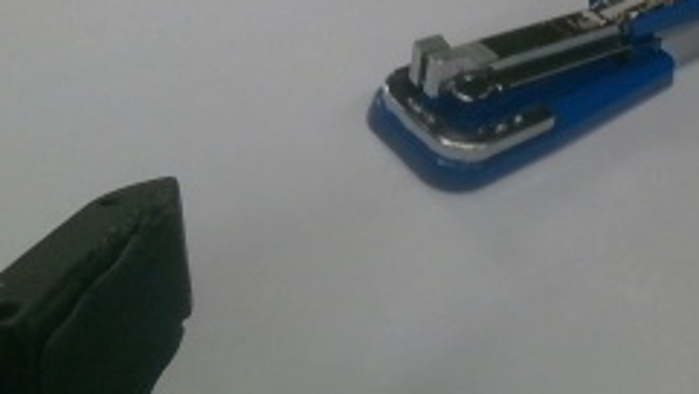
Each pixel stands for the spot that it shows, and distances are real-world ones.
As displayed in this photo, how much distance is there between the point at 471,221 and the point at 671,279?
0.06m

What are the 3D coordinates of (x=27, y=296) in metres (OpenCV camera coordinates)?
(-0.032, 0.010, 0.066)

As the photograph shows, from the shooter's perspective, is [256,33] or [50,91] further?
[256,33]

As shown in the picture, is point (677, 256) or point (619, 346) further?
point (677, 256)

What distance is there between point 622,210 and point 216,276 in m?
0.14

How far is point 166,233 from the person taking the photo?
8.7 cm

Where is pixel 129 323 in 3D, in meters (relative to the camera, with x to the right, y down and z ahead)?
(-0.026, 0.015, 0.078)

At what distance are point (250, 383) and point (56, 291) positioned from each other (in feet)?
0.34

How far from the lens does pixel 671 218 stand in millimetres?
207

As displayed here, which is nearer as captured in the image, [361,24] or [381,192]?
[381,192]

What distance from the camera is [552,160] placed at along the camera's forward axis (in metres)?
0.23

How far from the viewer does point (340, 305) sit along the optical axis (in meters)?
0.18

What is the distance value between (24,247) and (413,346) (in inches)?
4.66

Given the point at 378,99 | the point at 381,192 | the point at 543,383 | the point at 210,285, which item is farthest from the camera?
the point at 378,99

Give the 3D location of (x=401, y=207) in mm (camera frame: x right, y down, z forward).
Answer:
(18, 3, 209)

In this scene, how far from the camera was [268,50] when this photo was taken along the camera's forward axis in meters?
0.27

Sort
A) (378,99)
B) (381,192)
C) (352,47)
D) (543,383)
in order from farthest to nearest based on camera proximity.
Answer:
1. (352,47)
2. (378,99)
3. (381,192)
4. (543,383)

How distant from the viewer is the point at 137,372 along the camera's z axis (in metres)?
0.08

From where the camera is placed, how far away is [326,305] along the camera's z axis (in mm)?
182

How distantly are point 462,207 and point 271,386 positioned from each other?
8.6 centimetres

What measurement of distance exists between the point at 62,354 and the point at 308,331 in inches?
4.44

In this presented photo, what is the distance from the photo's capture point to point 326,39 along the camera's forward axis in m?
0.28

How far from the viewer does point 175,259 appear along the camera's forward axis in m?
0.09
